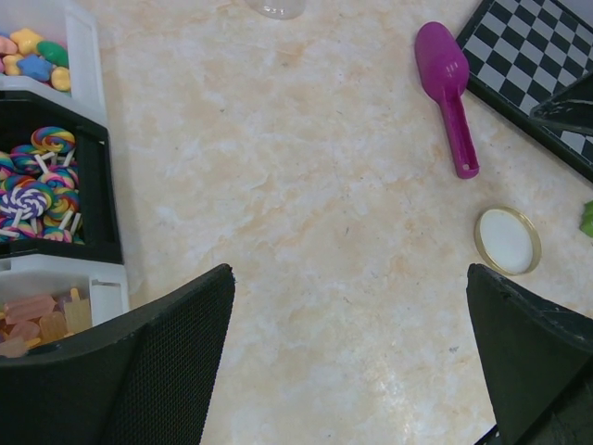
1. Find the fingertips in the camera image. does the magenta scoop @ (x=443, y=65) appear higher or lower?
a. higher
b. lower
a.
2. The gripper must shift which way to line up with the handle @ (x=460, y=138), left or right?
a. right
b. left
a.
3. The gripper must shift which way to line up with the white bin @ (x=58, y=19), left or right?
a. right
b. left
b.
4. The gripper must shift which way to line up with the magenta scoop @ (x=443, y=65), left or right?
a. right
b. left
a.
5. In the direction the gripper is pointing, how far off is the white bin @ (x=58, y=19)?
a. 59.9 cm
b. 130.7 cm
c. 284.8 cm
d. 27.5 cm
d.
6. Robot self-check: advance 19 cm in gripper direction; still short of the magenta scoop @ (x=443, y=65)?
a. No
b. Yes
b.
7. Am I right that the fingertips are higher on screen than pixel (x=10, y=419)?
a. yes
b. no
a.
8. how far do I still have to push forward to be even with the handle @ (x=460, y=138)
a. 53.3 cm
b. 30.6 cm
b.
